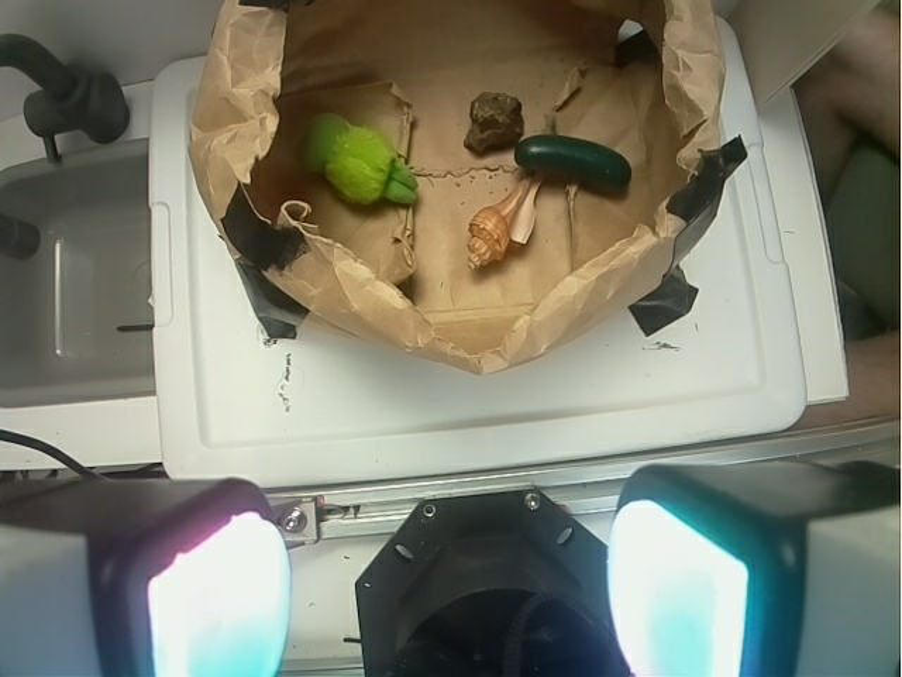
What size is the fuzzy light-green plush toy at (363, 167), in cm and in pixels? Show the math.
True size ~ 7.4 cm
Endpoints: (305, 138), (415, 193)
Apparent size = sqrt((415 - 305)**2 + (193 - 138)**2) = 123 px
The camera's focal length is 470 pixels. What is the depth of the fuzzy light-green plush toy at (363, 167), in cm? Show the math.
Depth = focal length * true size / apparent size = 470 * 7.4 / 123 = 28.3 cm
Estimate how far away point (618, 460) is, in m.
0.286
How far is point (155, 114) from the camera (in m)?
0.313
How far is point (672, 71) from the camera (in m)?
0.186
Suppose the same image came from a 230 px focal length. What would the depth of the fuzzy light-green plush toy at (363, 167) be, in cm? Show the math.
Depth = focal length * true size / apparent size = 230 * 7.4 / 123 = 13.8 cm
